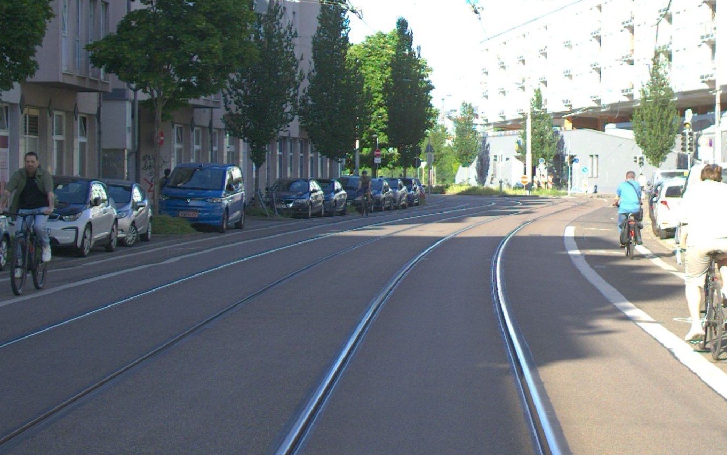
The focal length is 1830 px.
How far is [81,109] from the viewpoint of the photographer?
2043 inches

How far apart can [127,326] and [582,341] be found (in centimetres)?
460

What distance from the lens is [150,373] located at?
14.0 m

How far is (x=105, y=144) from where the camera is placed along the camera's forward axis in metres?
54.9

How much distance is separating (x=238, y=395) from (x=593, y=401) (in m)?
2.43

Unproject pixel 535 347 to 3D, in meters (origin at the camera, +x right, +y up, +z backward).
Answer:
(1.51, -1.05, -16.11)

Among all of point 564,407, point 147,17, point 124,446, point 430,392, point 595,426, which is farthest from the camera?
point 147,17

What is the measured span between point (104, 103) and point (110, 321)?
3564 centimetres

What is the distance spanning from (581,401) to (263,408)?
221 centimetres

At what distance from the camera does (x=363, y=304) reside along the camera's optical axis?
21.3m

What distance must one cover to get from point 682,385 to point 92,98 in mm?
40158

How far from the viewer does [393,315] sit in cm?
1959

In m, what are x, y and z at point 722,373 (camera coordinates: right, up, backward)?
(2.86, -1.15, -14.51)

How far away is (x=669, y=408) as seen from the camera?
12.2m

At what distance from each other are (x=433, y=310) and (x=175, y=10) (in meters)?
31.3

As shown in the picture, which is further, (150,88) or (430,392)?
(150,88)

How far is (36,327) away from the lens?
17922 millimetres

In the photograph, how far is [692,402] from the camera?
12489 millimetres

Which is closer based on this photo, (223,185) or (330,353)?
(330,353)

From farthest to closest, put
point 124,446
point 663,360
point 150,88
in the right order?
1. point 150,88
2. point 663,360
3. point 124,446

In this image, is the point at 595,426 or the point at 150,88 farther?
the point at 150,88

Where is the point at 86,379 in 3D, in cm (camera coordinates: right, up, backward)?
(-204, -111, -1353)

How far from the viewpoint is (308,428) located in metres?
11.1
